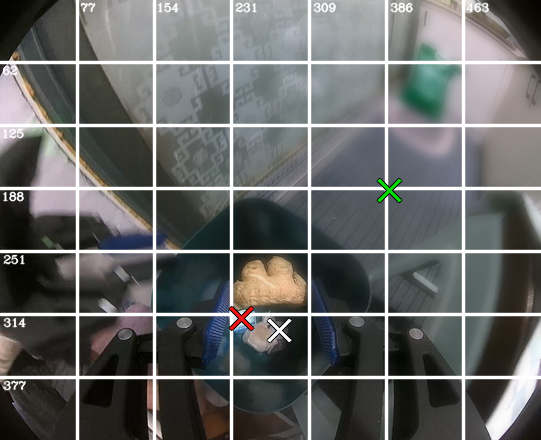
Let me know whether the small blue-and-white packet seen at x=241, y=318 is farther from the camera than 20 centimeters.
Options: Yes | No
Yes
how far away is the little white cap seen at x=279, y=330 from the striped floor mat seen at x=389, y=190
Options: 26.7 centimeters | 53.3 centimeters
53.3 centimeters
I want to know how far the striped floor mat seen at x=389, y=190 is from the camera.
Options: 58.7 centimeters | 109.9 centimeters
58.7 centimeters
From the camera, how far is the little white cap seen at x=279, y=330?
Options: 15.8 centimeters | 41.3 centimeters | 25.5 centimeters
41.3 centimeters
